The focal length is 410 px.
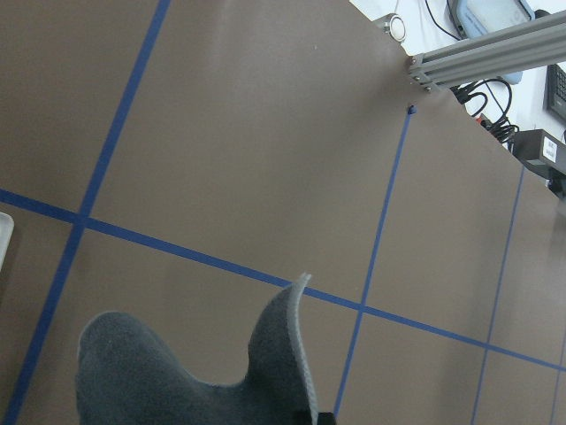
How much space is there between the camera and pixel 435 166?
27.88 inches

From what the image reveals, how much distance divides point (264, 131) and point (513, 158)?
63.6 centimetres

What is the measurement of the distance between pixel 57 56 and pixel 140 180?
0.426 ft

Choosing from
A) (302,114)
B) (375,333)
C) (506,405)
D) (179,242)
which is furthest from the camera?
(506,405)

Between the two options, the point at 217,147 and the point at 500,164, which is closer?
the point at 217,147

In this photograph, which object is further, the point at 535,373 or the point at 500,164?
the point at 535,373

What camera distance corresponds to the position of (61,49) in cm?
36.6

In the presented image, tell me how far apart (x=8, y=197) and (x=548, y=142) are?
1.177 m

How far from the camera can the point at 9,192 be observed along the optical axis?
13.64 inches

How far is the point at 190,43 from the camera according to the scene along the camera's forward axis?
0.438 m

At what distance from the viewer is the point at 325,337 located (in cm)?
56.8

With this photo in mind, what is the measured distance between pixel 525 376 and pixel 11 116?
3.579ft

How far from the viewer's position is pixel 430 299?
0.713m

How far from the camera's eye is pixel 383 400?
2.121ft

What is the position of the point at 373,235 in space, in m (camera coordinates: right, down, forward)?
(0.136, 0.030, 0.620)

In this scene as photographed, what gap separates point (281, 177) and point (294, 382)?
35.3cm

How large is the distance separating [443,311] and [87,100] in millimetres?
652

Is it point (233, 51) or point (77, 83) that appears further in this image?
point (233, 51)

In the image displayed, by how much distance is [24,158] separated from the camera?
0.352m

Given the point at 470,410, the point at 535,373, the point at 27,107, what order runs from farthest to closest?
the point at 535,373
the point at 470,410
the point at 27,107

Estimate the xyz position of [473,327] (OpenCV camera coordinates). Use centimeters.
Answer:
(37.1, 21.9, 80.2)

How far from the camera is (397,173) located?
25.55 inches

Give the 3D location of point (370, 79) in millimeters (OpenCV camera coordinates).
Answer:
(129, -199, 605)
